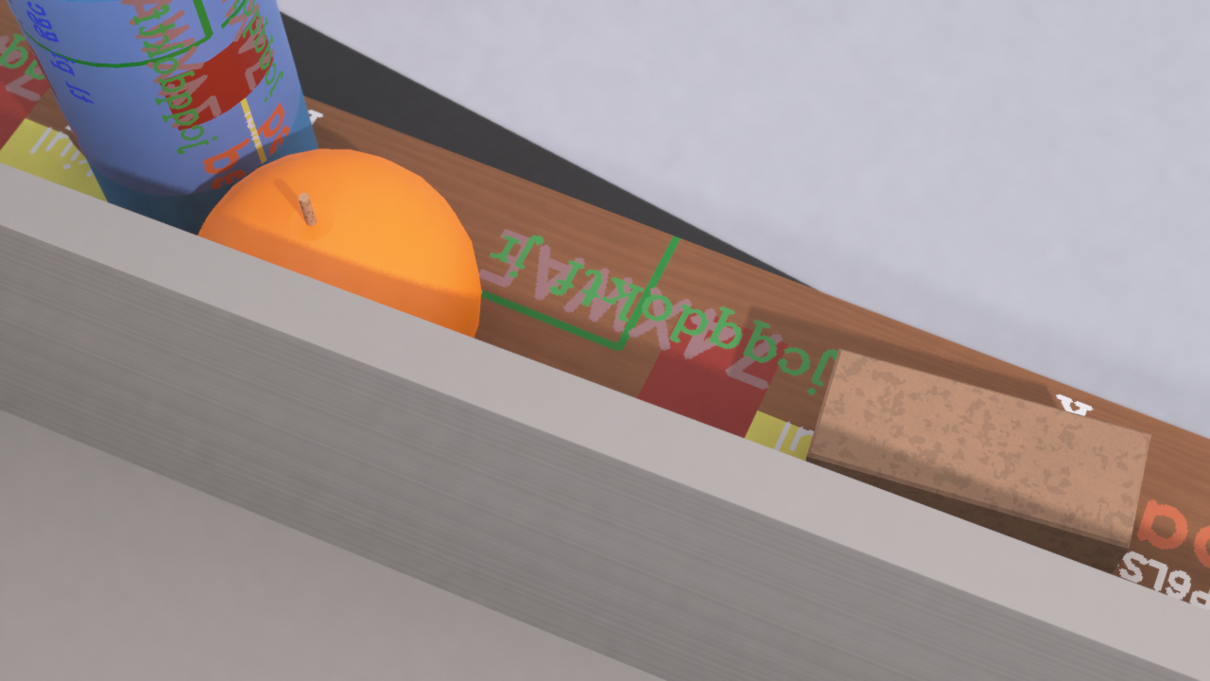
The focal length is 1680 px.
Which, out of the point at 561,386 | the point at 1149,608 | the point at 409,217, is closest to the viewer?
the point at 1149,608

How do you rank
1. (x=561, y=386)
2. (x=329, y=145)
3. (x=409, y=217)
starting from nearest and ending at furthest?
1. (x=561, y=386)
2. (x=409, y=217)
3. (x=329, y=145)

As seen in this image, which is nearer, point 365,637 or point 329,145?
point 365,637

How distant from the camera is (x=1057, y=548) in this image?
1.279 ft

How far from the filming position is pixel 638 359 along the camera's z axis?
45.0 cm

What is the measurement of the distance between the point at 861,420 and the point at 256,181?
15.6cm

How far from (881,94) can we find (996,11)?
0.504 feet

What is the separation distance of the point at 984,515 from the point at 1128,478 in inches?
1.34

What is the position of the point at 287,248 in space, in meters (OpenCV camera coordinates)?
(-0.074, -0.021, 0.390)

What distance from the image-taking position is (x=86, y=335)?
366 millimetres

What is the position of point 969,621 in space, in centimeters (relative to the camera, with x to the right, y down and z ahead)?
(6.5, 5.1, 30.1)

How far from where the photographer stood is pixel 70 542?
0.425 meters

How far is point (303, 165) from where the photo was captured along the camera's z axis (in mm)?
406

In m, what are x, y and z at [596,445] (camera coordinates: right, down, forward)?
(-0.002, 0.019, 0.306)

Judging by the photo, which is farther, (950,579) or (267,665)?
(267,665)

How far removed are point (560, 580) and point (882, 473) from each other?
0.259 ft

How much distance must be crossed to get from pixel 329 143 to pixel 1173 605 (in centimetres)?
28.6

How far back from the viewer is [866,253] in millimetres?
1490

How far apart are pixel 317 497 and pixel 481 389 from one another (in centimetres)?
10.0

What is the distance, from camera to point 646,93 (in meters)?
1.580

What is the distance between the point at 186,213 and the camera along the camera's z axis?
17.25 inches

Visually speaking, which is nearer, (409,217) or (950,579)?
(950,579)

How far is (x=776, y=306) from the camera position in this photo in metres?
0.457
